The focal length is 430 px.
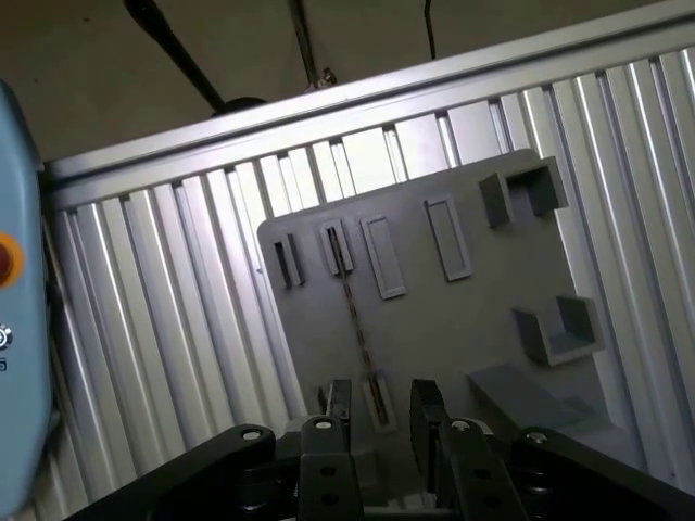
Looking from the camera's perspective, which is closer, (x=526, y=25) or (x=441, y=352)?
(x=441, y=352)

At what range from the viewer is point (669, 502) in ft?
0.267

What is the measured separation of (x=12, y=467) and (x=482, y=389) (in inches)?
12.14

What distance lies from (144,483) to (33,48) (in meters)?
1.423

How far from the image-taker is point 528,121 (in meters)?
0.309

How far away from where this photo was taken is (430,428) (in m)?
0.120

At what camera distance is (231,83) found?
110.1cm

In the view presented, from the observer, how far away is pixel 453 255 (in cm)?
29.6

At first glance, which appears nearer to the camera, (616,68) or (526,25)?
(616,68)

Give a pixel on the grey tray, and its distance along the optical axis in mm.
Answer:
[434, 327], 302 mm

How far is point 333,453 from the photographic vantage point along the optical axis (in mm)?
98

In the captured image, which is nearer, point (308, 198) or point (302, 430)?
point (302, 430)

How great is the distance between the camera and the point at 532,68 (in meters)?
0.308

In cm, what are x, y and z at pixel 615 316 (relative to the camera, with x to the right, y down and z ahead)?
(19.3, 3.7, 30.8)

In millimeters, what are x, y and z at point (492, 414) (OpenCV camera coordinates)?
(102, 105, 302)

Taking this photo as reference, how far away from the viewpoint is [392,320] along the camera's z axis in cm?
30.2

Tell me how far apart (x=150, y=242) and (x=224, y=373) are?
4.31 inches
